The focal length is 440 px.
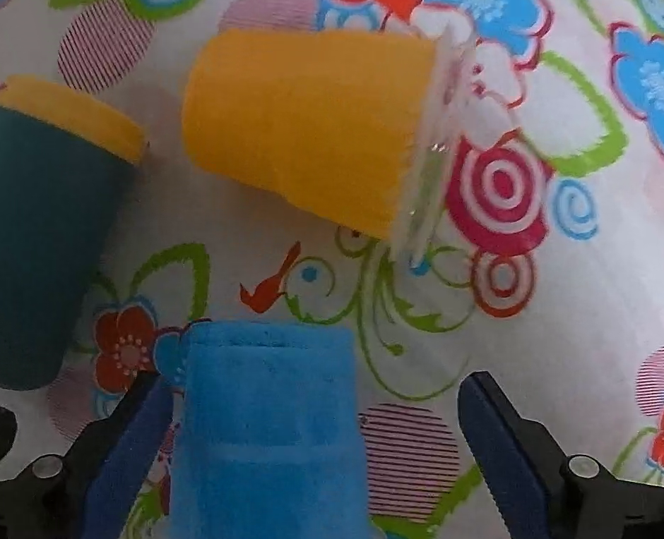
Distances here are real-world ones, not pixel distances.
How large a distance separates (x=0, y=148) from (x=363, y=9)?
160mm

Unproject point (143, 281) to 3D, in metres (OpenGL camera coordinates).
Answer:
(-0.076, -0.005, -0.165)

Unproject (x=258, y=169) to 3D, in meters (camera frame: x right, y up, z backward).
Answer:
(-0.022, 0.030, -0.126)

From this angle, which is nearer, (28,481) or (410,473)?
(28,481)

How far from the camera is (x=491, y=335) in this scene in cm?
16.7

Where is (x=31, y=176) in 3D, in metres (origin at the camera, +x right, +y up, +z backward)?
(-0.096, 0.030, -0.113)

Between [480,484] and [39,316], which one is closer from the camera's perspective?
[39,316]

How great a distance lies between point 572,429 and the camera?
16.6 centimetres

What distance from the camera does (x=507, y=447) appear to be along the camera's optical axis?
84 millimetres

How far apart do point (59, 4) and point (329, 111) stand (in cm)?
19.0

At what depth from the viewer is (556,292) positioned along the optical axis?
6.62 inches

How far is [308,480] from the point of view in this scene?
0.107 meters

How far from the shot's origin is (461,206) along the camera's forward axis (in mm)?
169

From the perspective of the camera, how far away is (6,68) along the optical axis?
0.167m

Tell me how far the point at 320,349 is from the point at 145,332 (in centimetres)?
8.3

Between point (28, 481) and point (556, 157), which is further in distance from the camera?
point (556, 157)

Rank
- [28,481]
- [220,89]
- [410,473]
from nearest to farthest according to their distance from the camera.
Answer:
[28,481] → [220,89] → [410,473]

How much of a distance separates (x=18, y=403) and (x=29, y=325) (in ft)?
0.239

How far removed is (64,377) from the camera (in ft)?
0.531

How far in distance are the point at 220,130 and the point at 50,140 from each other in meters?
0.057

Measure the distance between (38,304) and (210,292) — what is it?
67 millimetres

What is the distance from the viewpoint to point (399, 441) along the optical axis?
0.165m

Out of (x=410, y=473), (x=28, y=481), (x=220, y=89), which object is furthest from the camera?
(x=410, y=473)
